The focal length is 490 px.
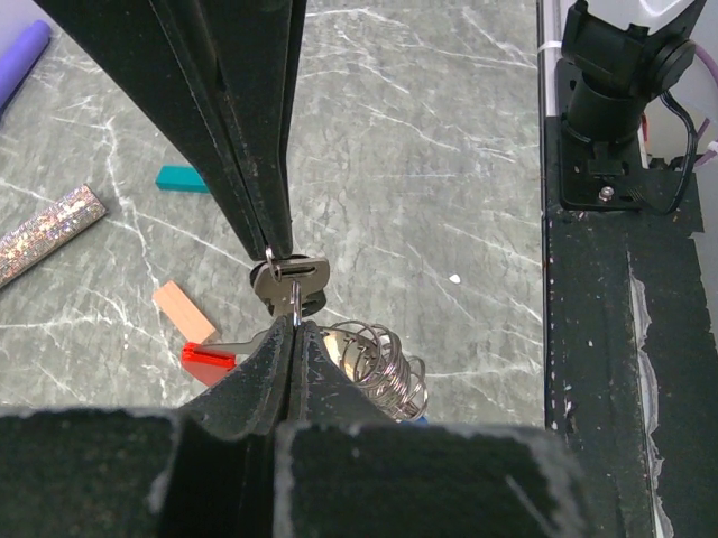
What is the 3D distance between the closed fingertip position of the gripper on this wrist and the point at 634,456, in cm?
31.3

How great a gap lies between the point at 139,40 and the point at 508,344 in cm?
37.1

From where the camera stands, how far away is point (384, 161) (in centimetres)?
51.0

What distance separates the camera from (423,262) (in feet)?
1.468

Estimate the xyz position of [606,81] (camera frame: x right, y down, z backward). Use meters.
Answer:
(0.199, -0.152, -0.407)

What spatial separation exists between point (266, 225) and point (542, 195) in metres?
0.406

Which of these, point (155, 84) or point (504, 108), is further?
point (504, 108)

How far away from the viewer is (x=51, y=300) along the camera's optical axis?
46.3 cm

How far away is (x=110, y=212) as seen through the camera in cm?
51.3

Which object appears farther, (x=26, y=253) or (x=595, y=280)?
(x=26, y=253)

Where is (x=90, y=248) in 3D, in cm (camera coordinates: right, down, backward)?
(-28.6, -2.2, -49.1)

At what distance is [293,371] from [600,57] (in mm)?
405

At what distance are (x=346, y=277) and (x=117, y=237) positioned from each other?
254 millimetres

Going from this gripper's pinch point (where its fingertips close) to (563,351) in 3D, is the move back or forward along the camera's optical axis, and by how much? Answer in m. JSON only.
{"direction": "forward", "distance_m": 0.247}

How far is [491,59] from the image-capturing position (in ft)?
1.880

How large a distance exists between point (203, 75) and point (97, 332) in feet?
1.396

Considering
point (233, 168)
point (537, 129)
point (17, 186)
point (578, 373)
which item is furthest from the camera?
point (17, 186)

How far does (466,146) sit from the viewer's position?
1.678ft

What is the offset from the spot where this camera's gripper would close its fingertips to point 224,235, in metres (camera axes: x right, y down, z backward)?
(-0.118, -0.052, -0.334)

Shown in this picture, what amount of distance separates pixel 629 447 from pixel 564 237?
0.588 feet

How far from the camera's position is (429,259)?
448mm

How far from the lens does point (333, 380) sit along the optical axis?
0.309 ft

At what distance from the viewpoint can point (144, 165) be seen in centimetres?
54.5

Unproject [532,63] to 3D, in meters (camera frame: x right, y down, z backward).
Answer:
(0.194, -0.232, -0.563)

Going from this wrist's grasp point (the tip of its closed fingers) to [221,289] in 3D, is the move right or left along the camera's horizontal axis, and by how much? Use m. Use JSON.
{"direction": "left", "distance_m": 0.112}

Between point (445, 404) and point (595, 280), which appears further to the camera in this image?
point (595, 280)

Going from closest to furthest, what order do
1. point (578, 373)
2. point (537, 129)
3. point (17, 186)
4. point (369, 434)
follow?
point (369, 434)
point (578, 373)
point (537, 129)
point (17, 186)
